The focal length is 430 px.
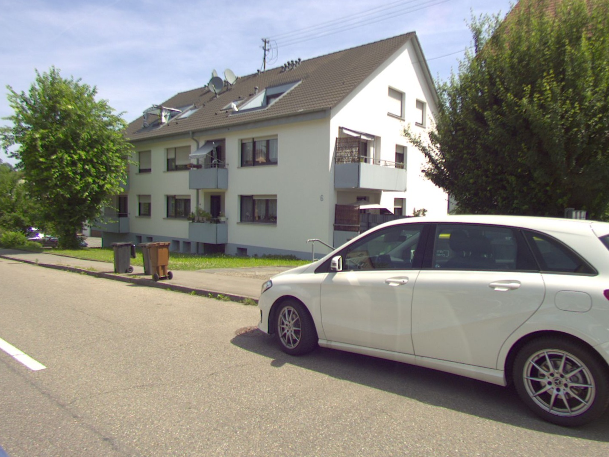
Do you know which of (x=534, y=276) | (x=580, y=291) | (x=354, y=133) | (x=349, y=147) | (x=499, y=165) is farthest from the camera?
(x=354, y=133)

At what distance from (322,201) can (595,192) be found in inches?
419

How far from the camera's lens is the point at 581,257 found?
3.17m

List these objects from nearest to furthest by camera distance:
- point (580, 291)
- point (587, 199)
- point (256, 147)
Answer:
1. point (580, 291)
2. point (587, 199)
3. point (256, 147)

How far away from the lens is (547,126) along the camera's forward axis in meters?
6.99

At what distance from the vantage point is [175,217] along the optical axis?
24686mm

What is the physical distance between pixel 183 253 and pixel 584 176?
20.4m

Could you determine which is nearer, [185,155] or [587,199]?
[587,199]

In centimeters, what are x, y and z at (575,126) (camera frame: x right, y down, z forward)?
(443, -163, 688)

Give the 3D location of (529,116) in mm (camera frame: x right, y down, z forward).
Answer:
(4171, -2016, 7801)

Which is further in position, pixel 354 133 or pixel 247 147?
pixel 247 147

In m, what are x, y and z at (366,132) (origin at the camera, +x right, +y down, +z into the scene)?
(2.76, -4.20, 19.06)

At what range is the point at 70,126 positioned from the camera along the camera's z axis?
2147 centimetres

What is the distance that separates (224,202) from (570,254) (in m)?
20.9

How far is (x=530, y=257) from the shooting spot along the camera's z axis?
11.1 feet

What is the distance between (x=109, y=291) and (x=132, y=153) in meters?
18.6

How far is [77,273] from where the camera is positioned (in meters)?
13.9

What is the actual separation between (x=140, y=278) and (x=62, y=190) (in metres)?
12.6

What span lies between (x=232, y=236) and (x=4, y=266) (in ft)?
32.2

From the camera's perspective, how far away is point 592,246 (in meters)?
3.16

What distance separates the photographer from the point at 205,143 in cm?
2226

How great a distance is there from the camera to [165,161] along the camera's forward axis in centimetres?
2500

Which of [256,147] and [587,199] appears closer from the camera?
[587,199]
